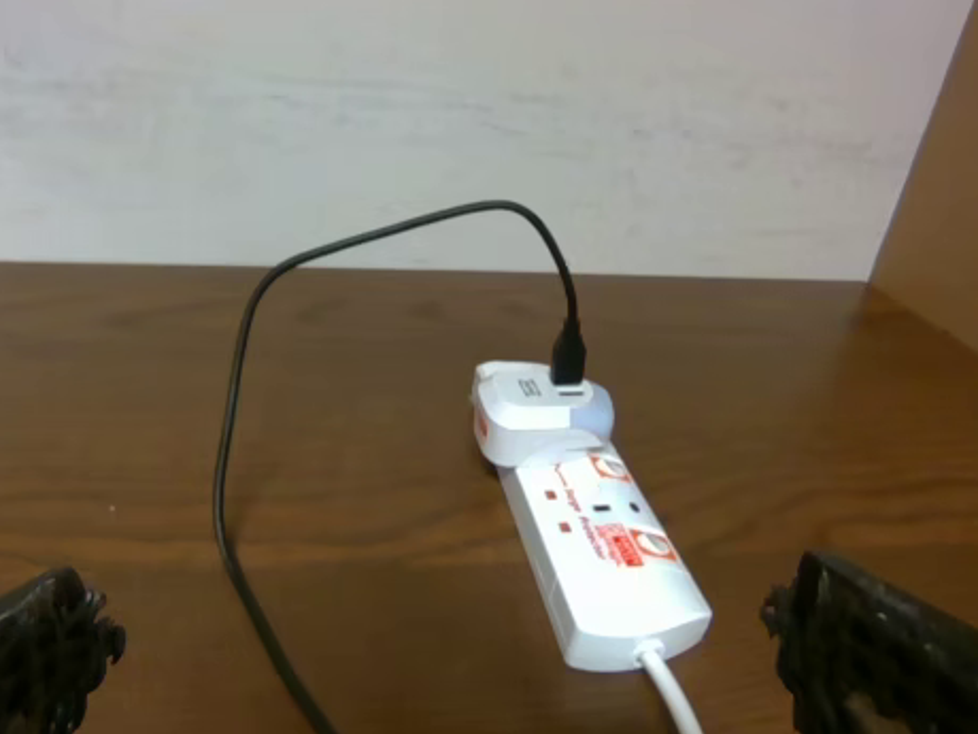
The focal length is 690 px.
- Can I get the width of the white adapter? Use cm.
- 6.0 cm
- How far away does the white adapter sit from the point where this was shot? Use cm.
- 27.2 cm
